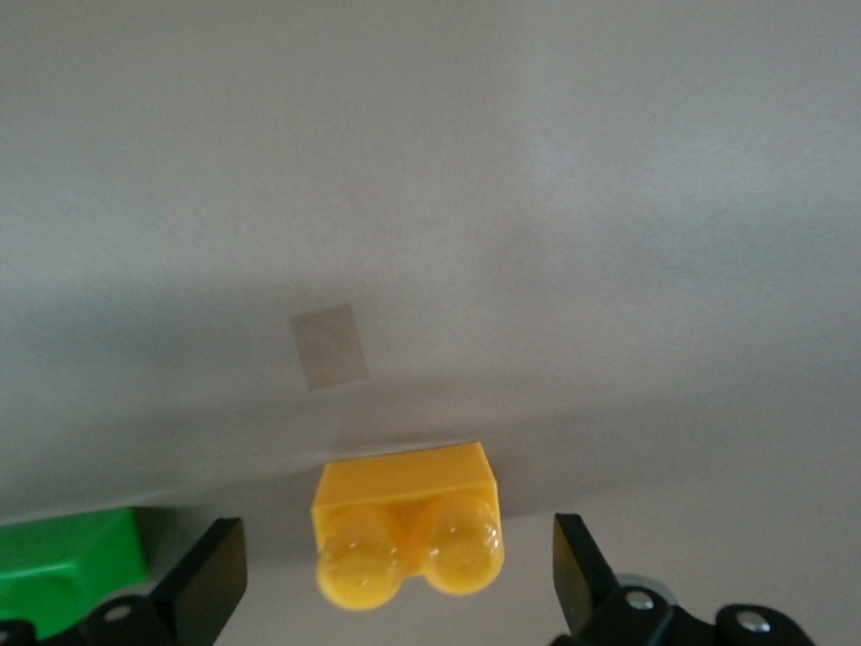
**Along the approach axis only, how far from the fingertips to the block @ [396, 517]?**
0.006 m

